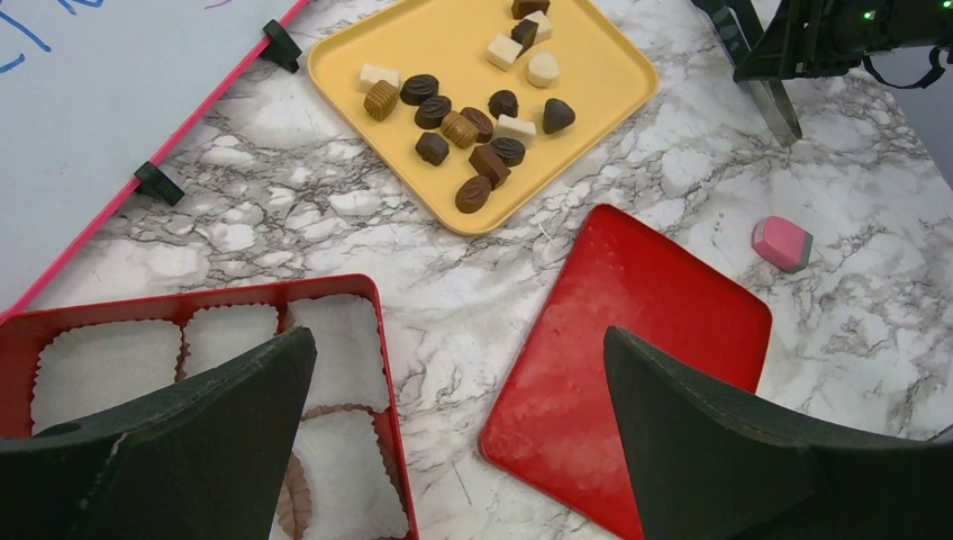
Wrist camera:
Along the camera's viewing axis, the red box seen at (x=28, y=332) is 10.8in out.
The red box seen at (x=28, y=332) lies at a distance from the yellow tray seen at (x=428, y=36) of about 15.0in.
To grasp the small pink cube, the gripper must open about 2.3in.
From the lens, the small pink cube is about 18.7in away.
